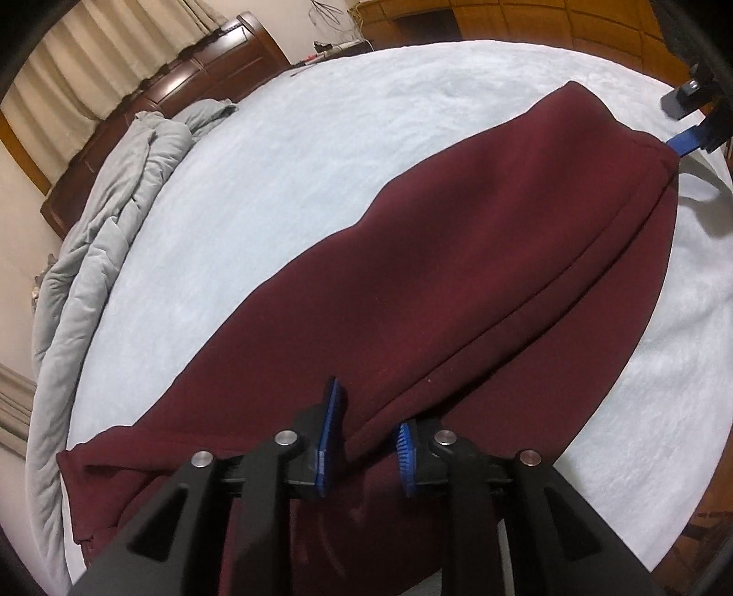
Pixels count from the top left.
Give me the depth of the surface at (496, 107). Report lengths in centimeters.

26.6

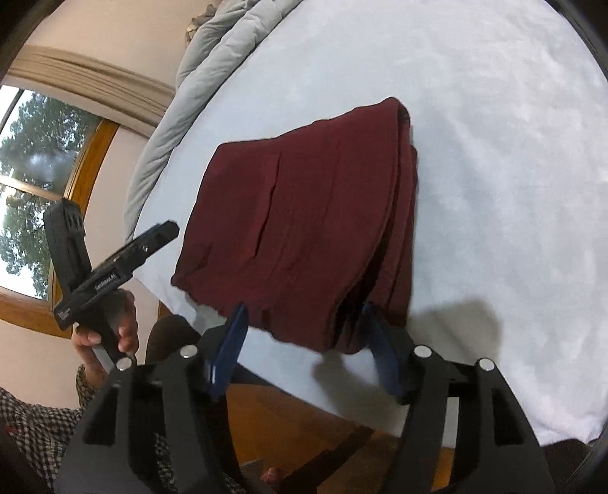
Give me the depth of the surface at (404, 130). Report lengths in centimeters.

15.0

